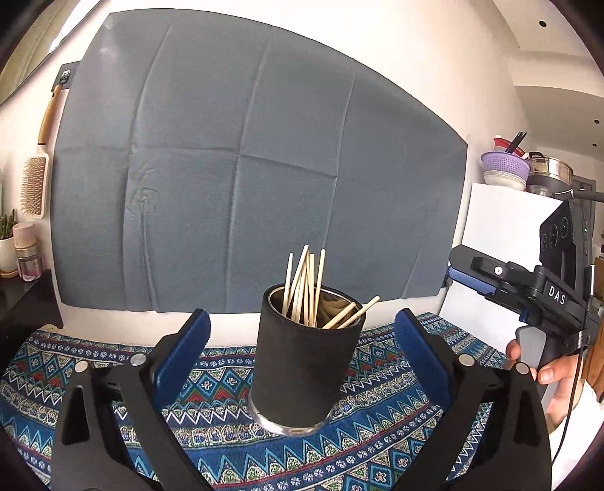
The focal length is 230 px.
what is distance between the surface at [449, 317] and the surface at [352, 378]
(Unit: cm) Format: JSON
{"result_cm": 71.6}
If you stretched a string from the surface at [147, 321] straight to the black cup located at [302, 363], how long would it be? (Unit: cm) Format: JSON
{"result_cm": 34.9}
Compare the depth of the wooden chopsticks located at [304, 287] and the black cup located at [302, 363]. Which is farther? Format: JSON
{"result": "wooden chopsticks"}
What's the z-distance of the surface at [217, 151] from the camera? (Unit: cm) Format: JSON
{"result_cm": 35.2}
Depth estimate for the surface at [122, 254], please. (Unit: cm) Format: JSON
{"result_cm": 32.4}
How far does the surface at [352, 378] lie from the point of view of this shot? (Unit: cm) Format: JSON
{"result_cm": 33.3}
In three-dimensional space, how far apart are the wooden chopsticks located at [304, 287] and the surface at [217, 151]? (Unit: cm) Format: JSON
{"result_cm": 26.9}
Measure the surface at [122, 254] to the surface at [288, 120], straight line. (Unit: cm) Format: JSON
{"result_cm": 39.3}
